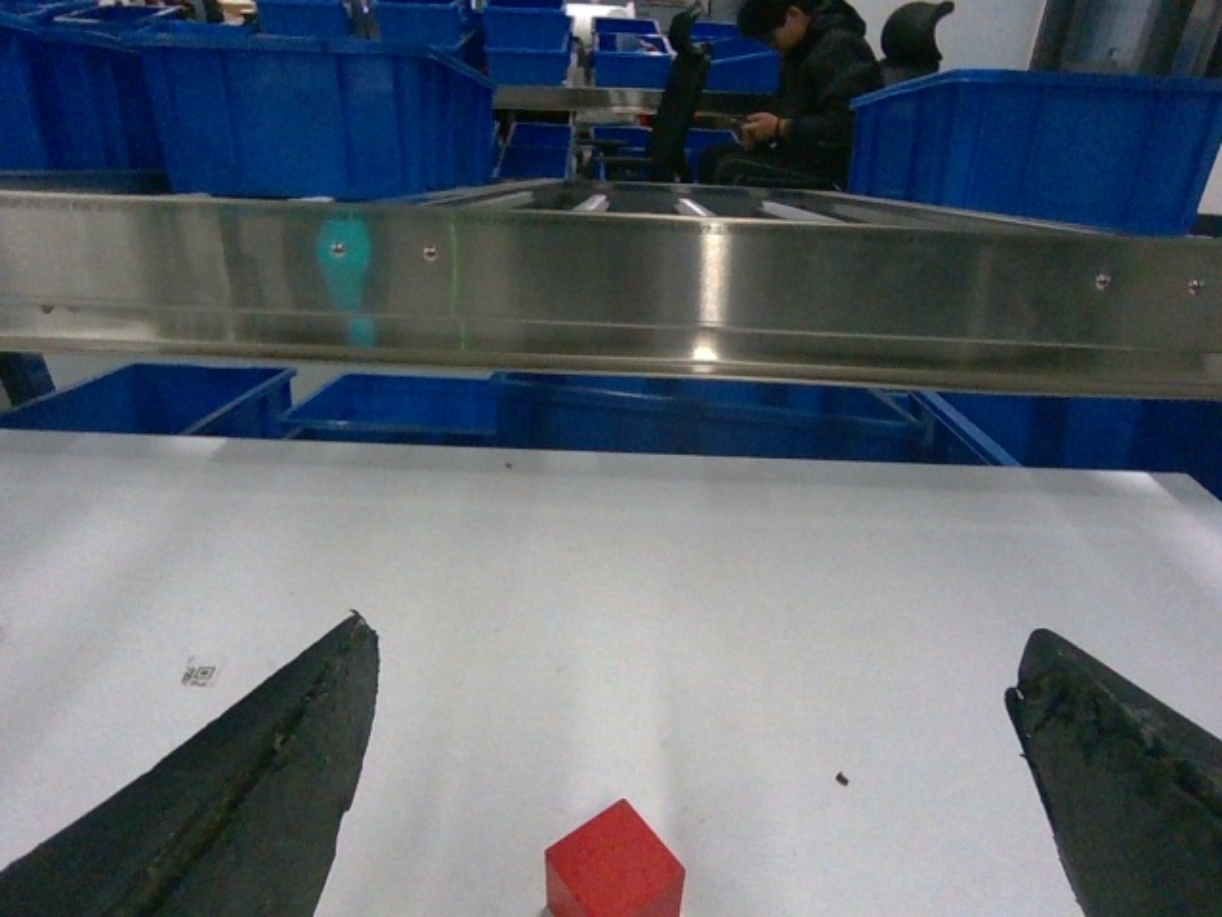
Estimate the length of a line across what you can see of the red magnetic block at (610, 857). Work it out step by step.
Real size ~ 4.3 cm
Endpoints: (545, 857), (674, 857)
Size in the image = 674 - 545 = 129 px
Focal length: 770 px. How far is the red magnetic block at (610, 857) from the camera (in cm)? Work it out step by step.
Depth = focal length * real size / size in the image = 770 * 4.3 / 129 = 25.7 cm
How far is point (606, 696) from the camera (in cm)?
36.9
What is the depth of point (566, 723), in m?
0.354
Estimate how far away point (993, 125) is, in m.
0.878
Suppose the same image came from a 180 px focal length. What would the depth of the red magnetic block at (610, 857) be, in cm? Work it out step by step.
Depth = focal length * real size / size in the image = 180 * 4.3 / 129 = 6.0 cm
